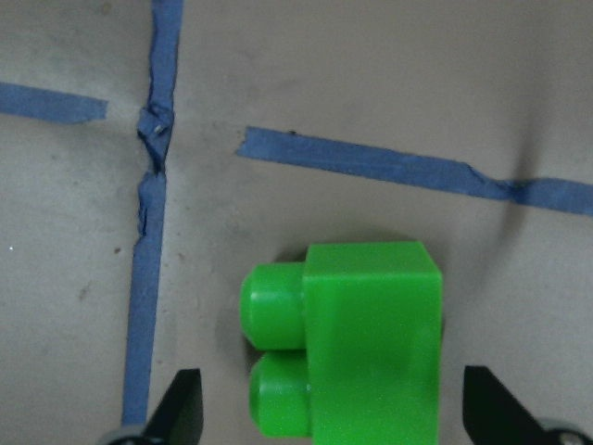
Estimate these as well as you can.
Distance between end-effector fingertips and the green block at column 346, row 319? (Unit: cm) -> Roughly 5.1 cm.
